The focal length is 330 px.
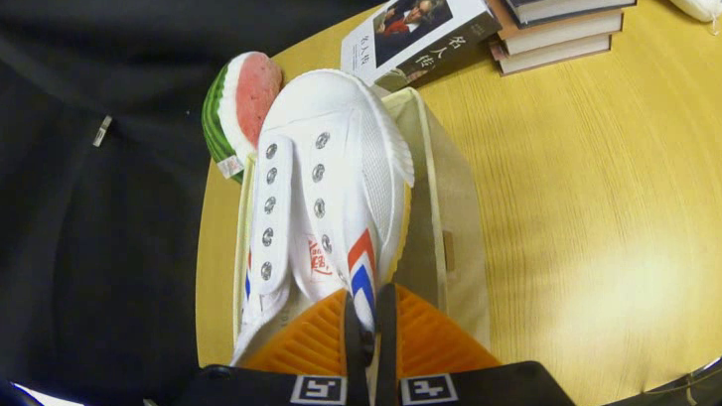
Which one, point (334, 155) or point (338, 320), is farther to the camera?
point (334, 155)

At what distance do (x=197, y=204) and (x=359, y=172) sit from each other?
1.016 m

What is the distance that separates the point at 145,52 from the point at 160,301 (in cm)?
81.3

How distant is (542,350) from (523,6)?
419mm

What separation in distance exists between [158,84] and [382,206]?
938 mm

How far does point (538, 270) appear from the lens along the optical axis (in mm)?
298

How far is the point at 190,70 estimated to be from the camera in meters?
0.742

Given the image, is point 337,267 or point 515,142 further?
point 515,142

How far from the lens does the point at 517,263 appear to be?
1.028ft

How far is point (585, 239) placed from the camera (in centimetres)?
27.7

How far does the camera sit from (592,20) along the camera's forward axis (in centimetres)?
25.0

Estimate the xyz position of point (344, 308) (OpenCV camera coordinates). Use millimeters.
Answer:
(-7, 49, 125)

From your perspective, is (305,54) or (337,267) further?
(305,54)

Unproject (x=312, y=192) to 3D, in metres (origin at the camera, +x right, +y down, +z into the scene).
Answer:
(-0.023, -0.006, 0.154)

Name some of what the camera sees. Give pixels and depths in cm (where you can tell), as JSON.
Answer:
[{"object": "open-faced book", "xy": [420, 26], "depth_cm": 35.7}, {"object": "clear plastic storage box", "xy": [449, 229]}, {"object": "watermelon-slice toy", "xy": [241, 110], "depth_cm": 48.2}, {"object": "wooden table", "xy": [624, 189], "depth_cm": 26.4}, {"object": "white canvas shoe", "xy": [326, 189], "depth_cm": 14.9}]

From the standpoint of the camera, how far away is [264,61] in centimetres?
55.2

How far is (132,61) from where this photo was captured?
65.2cm

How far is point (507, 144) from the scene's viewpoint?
357 millimetres
